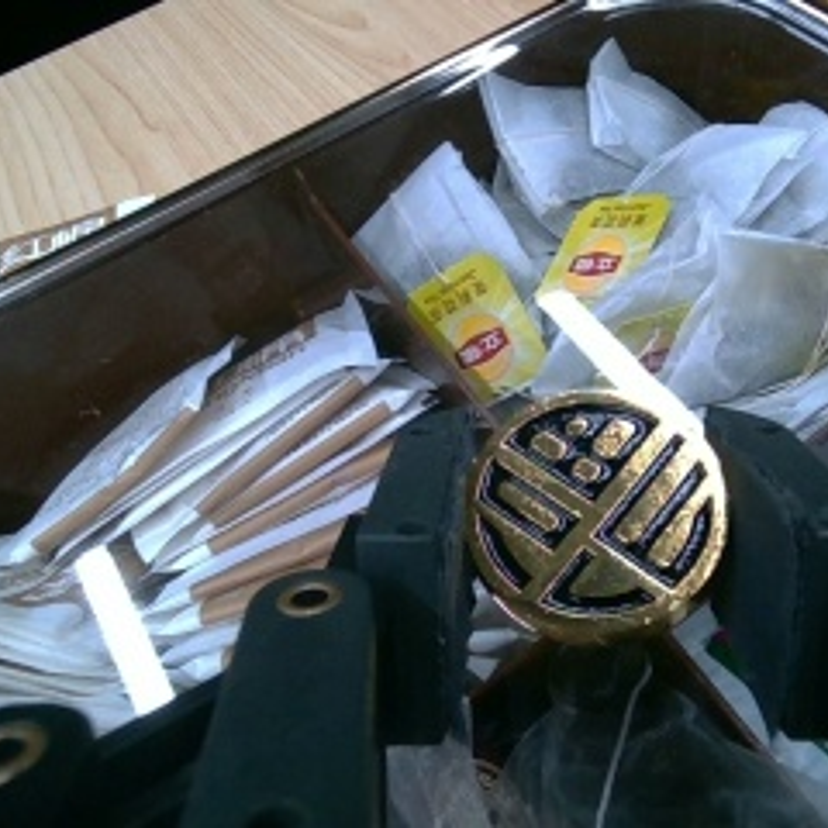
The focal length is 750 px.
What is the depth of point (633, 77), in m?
0.207
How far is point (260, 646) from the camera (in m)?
0.061
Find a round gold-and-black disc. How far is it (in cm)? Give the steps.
Location: (598, 495)
Edges: (596, 391), (596, 639)
Size in pixels = 639 - 391 = 248 px
Actual size ~ 3.0 cm
Depth = focal length * actual size / size in pixels = 750 * 3.0 / 248 = 9.1 cm
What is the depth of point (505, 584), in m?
0.082
